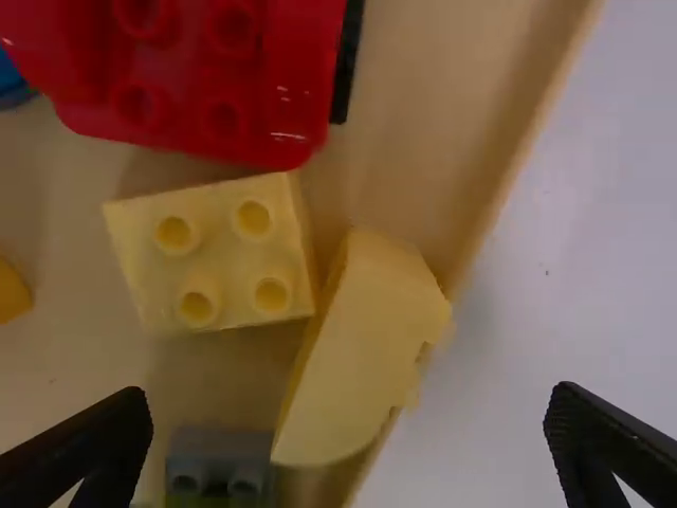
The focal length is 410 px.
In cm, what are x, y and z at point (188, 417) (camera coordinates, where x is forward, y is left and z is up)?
(12.5, 4.8, -4.8)

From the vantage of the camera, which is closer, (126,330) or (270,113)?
(270,113)

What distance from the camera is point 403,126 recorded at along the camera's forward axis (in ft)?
0.318

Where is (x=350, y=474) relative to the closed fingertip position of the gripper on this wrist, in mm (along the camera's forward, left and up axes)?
(30, 0, -31)

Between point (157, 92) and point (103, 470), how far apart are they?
73 millimetres

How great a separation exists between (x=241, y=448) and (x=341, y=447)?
45mm

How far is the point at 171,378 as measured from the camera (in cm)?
12.1

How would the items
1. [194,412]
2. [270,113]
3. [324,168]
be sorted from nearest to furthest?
[270,113] → [324,168] → [194,412]

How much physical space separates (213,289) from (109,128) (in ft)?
0.121

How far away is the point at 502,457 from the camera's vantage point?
0.424 feet

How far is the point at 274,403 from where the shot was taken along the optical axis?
0.122 meters

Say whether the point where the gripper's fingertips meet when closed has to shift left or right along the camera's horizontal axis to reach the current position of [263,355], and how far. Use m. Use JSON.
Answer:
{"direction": "left", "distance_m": 0.024}

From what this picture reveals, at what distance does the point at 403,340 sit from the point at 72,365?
10.0 centimetres

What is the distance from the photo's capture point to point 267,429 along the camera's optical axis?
125mm

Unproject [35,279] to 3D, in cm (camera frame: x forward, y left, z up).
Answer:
(11.2, 8.6, -0.6)

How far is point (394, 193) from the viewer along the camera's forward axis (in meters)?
0.102

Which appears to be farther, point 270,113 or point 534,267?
point 534,267

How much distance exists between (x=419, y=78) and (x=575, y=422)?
0.081 metres

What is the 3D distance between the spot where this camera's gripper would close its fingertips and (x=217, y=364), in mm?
45

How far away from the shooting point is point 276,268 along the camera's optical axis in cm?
8.9

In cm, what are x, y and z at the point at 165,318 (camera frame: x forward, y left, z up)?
(9.3, 4.1, -1.4)

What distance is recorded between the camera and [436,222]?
0.342ft

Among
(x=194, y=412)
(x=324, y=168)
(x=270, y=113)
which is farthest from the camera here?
(x=194, y=412)

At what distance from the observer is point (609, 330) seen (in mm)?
115

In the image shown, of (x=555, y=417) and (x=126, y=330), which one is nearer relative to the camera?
(x=555, y=417)

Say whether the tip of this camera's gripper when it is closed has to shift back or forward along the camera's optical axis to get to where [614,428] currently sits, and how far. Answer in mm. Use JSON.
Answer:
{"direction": "back", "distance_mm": 23}

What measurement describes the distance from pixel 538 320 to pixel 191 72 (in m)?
0.104
